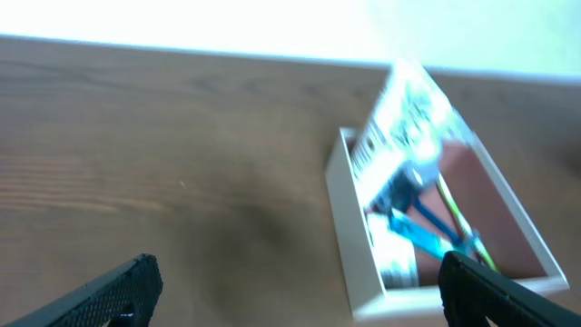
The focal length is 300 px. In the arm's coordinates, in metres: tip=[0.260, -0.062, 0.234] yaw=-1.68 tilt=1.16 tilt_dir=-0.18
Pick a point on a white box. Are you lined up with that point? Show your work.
White box: at (378, 303)
Where the gripper would land if lowered straight down: below the picture
Error right in the picture ≈ 0.110 m
Error up in the picture ≈ 0.040 m
Picture right, in the arm's axes = (cos(yaw), sin(yaw)) = (cos(-1.68), sin(-1.68)) = (-0.109, -0.994)
Picture up, in the arm's axes = (-sin(yaw), cos(yaw)) = (0.994, -0.109)
Move = error right · picture right + error up · picture up = 0.110 · (-0.109, -0.994) + 0.040 · (0.994, -0.109) = (0.028, -0.114) m
New position = tip + move = (0.260, -0.062) + (0.028, -0.114) = (0.288, -0.176) m
Distance to move = √(0.028² + (-0.114)²) = 0.117 m
Lined up (within 0.02 m)? 0.117 ≥ 0.02, so no
